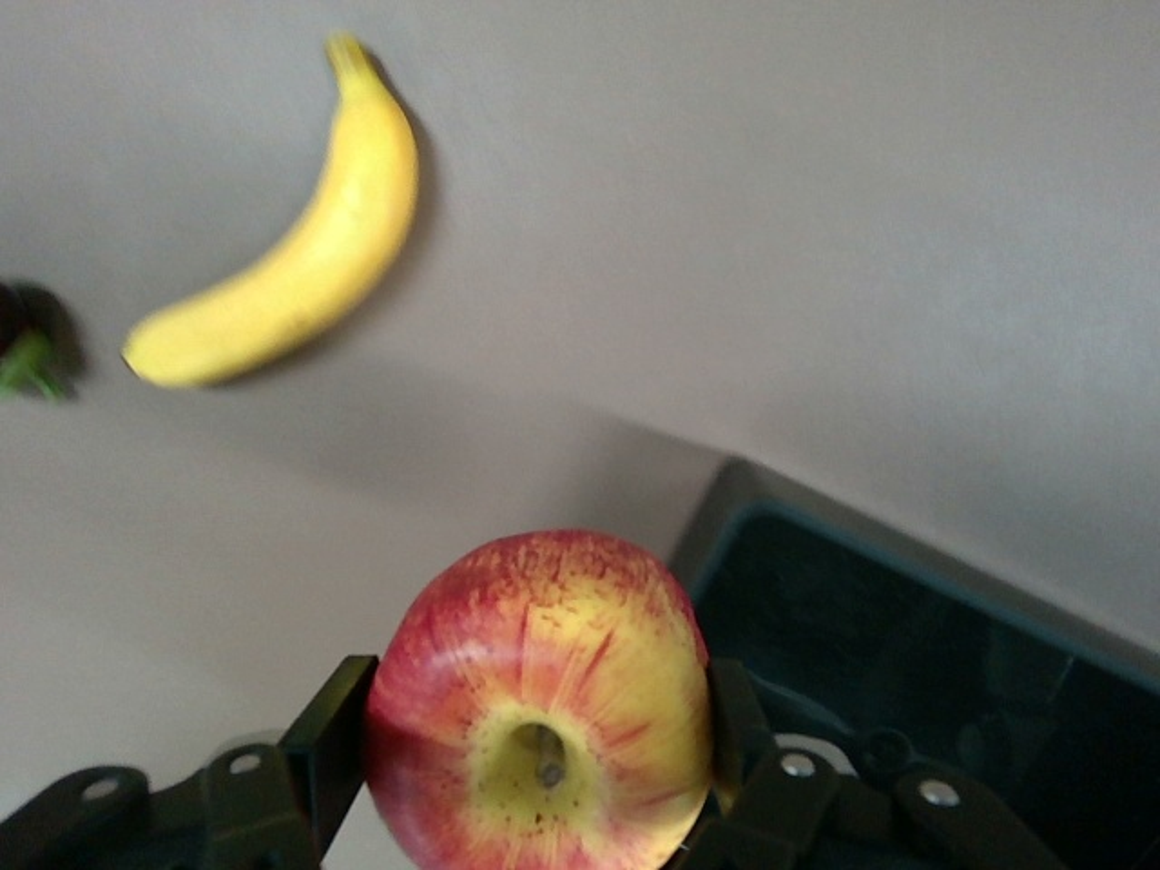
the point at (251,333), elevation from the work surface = 3.9 cm
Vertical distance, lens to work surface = 34.4 cm
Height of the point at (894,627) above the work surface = 0.0 cm
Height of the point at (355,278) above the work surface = 3.4 cm
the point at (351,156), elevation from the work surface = 3.5 cm
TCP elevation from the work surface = 20.1 cm
